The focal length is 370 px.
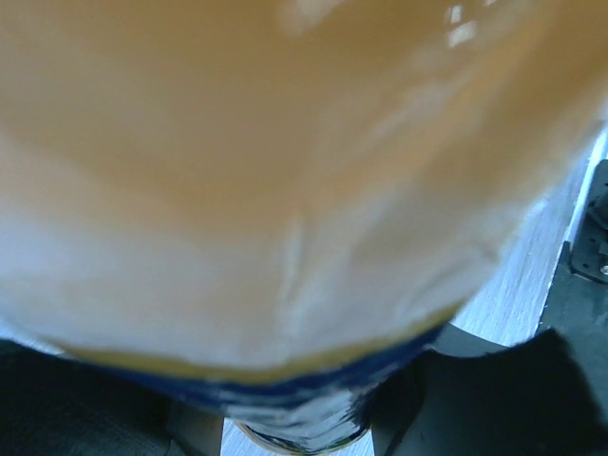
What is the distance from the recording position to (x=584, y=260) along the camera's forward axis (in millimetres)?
440

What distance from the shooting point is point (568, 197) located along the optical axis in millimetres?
501

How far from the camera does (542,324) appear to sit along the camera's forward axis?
0.407 m

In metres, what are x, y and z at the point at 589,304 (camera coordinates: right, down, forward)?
(0.320, 0.084, 0.415)

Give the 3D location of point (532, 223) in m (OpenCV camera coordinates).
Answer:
(0.296, -0.008, 0.481)

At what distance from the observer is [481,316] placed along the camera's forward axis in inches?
16.40

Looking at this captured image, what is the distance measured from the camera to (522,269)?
1.463ft

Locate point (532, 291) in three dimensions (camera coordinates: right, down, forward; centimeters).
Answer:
(26.4, 7.1, 43.0)

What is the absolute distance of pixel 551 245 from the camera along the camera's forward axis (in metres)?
0.460

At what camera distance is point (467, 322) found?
1.358 ft

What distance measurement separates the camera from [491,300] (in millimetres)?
427

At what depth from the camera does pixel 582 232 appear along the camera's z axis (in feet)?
1.513
